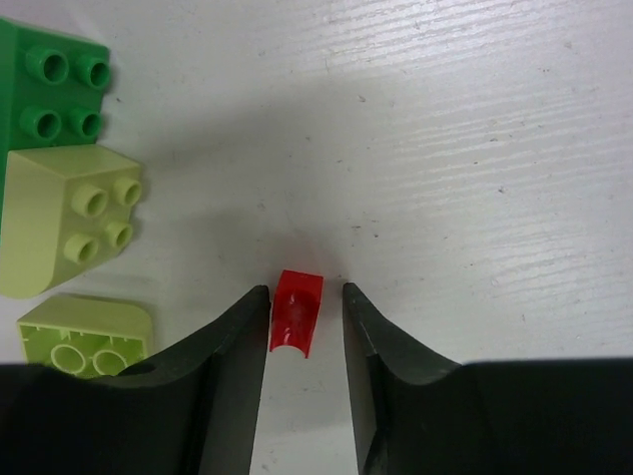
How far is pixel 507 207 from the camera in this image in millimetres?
136

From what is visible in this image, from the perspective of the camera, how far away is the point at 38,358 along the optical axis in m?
0.146

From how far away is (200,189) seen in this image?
0.463ft

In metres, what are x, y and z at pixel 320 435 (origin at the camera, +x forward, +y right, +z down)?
(0.178, 0.002, 0.090)

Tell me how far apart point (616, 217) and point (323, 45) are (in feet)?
0.378

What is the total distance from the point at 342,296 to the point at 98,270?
0.316ft

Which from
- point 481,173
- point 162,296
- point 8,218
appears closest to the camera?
point 8,218

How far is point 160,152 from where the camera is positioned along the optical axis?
0.137 metres

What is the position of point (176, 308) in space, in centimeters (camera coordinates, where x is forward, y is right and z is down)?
(15.9, -5.6, 2.8)

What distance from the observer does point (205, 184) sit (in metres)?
0.140

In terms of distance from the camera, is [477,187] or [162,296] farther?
[162,296]

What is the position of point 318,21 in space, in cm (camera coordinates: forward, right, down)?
(12.0, 0.0, -6.6)

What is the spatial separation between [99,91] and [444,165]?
11.6 cm

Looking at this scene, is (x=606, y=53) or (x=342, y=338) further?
(x=342, y=338)

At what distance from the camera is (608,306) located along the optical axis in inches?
5.77

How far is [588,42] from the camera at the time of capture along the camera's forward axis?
0.385 ft

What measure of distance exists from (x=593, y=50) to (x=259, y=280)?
0.132 m

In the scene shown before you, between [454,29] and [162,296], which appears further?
[162,296]

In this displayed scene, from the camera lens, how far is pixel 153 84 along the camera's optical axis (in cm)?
13.0

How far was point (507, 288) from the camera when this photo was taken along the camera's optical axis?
0.481ft

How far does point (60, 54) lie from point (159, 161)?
0.042 meters

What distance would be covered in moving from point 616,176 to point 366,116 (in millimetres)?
86

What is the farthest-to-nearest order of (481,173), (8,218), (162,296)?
1. (162,296)
2. (481,173)
3. (8,218)
